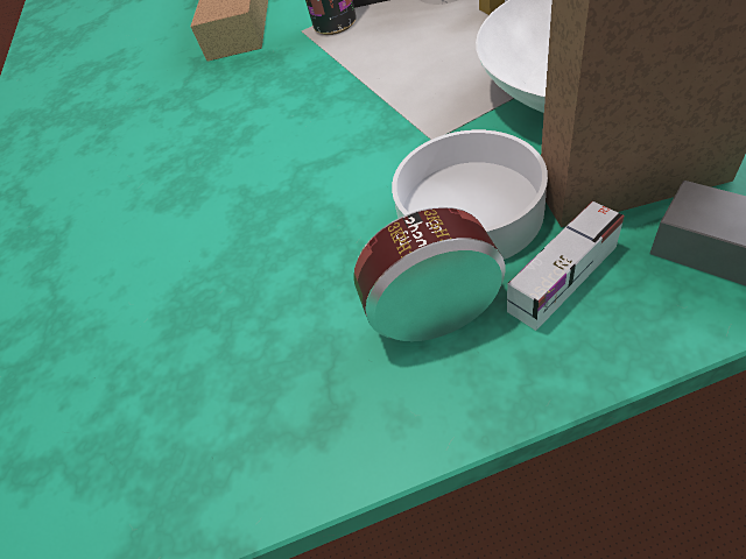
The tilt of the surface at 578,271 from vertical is 1°.
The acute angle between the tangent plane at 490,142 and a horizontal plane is 90°.
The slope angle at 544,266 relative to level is 0°.
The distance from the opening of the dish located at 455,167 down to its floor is 2.9 cm.
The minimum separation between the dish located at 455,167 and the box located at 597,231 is 2.4 cm.
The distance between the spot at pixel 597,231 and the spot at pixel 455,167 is 13.8 cm.
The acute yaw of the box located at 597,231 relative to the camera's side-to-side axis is 43°.
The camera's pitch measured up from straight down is 40°.
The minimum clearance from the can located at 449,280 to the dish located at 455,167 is 1.1 cm.
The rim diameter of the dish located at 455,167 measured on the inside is 10.1 cm.
